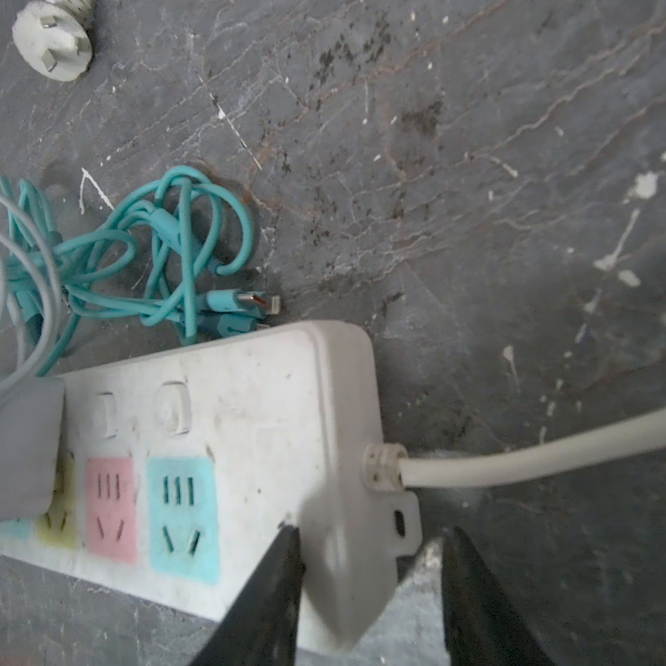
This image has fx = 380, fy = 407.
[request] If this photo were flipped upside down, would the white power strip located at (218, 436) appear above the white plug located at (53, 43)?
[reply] Yes
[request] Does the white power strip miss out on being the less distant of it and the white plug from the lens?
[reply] No
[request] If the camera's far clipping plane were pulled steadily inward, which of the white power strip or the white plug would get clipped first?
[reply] The white plug
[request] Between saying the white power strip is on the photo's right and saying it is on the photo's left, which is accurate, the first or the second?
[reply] The second
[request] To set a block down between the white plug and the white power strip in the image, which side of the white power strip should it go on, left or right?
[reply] Left
